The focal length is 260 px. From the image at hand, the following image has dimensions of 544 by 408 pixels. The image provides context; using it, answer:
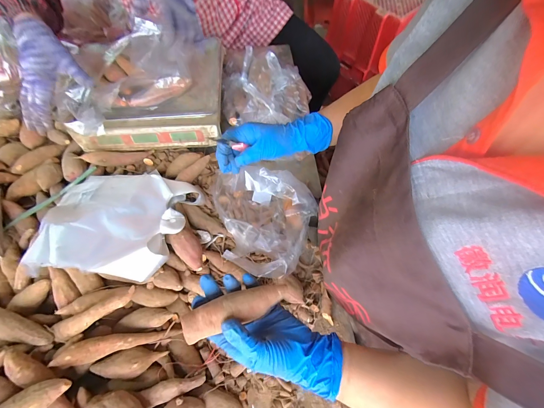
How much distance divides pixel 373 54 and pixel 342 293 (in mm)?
1298

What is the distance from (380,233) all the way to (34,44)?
1.917 feet

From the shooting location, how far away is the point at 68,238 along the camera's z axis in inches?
15.23

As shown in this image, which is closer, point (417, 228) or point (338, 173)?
point (417, 228)

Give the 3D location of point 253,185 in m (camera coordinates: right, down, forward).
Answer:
(-0.033, -0.034, 0.460)

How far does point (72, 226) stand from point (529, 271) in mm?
526

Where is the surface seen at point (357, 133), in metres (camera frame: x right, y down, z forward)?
(0.088, -0.072, 0.261)

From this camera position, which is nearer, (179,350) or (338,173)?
(338,173)

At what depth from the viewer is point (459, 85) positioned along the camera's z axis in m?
0.192

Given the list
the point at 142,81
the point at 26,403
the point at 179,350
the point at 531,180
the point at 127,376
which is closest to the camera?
the point at 531,180

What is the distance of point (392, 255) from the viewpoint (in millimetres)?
214

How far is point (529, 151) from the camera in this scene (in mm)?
161

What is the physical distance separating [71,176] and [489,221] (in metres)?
0.699

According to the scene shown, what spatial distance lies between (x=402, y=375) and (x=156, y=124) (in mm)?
598

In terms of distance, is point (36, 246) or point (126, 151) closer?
point (36, 246)

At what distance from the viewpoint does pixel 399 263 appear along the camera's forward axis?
211mm

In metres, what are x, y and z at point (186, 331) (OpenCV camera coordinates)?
(-0.092, 0.136, 0.274)

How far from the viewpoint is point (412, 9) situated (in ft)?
3.717

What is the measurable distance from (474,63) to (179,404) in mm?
493

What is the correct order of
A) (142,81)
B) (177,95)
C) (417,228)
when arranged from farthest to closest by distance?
1. (177,95)
2. (142,81)
3. (417,228)

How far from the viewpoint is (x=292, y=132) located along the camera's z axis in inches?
14.51

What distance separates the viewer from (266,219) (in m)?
0.519

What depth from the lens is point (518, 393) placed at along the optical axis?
0.146m
